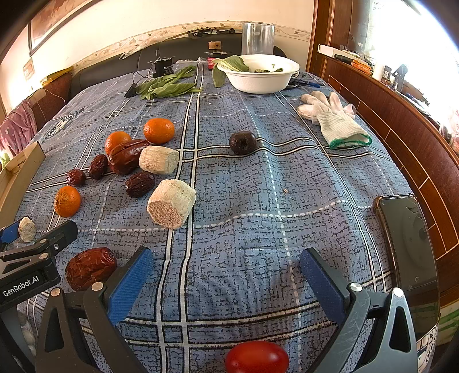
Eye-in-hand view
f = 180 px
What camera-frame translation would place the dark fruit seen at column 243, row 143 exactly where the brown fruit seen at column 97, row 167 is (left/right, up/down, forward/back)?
15.2 cm to the left, 2.0 cm down, 1.2 cm back
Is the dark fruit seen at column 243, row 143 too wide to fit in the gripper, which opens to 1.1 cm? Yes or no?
yes
